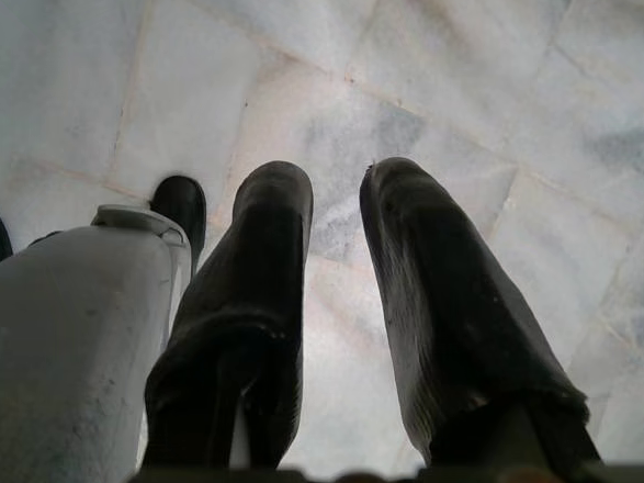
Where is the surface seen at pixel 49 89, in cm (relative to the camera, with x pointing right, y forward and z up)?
(-34.4, 56.3, 19.2)

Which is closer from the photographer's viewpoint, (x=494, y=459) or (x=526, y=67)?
(x=494, y=459)

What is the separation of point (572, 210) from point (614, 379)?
345 mm

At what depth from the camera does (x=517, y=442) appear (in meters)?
0.071

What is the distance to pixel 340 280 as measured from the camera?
679 millimetres

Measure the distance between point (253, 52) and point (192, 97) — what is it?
0.340 feet

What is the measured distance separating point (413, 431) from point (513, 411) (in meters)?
0.025

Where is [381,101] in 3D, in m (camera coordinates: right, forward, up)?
(0.087, 0.648, 0.205)

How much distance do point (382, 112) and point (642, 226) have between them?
0.527 m

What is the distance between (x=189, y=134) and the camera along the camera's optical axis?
60.1cm

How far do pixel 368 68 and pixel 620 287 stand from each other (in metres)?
0.597

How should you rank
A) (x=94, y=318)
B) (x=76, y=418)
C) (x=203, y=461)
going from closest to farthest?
(x=203, y=461)
(x=76, y=418)
(x=94, y=318)

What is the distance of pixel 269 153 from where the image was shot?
2.053ft

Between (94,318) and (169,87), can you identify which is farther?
(169,87)

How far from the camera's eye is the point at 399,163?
90mm

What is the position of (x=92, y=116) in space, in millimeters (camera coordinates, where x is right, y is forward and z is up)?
(-297, 577, 161)

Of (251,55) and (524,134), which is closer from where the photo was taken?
(251,55)

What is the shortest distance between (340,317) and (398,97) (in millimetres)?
342

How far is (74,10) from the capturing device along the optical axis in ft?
1.832

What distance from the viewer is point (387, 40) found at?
638 mm

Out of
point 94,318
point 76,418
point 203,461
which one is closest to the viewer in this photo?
point 203,461

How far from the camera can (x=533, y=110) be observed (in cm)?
70.0

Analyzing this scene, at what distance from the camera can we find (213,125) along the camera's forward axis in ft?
1.987
